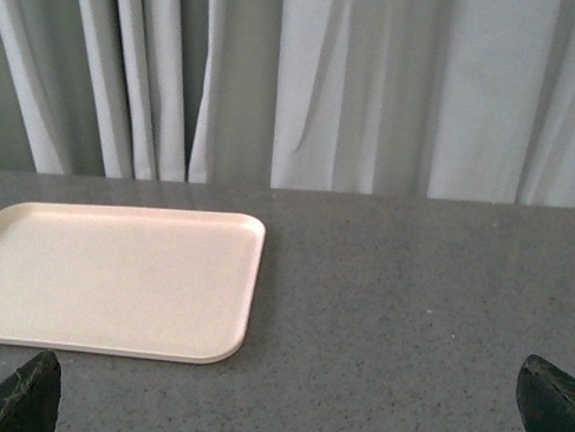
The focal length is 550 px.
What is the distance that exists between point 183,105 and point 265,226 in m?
0.179

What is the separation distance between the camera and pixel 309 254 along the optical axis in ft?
1.878

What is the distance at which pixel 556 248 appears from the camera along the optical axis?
598mm

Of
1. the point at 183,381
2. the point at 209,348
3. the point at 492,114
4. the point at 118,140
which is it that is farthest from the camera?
the point at 118,140

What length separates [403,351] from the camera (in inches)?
17.70

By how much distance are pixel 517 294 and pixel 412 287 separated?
0.095 metres

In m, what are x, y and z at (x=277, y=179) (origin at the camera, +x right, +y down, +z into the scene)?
(-0.013, -0.045, 0.694)

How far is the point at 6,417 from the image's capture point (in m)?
0.075

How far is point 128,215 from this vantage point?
2.046 feet

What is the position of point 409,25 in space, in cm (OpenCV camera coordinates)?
(12.5, -19.7, 59.3)

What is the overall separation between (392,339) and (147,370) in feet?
0.661

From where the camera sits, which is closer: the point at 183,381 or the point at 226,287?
the point at 183,381

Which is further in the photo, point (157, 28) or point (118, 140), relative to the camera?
point (118, 140)

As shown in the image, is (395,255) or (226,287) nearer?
(226,287)

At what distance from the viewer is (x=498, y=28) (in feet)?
1.828

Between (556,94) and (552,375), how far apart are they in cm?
56.9

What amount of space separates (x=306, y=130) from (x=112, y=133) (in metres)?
0.244

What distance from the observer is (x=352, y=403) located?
1.308 ft

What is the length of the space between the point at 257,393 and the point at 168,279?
16.9 centimetres

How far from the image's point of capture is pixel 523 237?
2.024 feet

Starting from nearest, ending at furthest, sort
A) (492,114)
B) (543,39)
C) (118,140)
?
(543,39)
(492,114)
(118,140)

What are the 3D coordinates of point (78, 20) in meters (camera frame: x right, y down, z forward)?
(-0.245, -0.229, 0.638)

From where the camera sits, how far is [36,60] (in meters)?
0.654
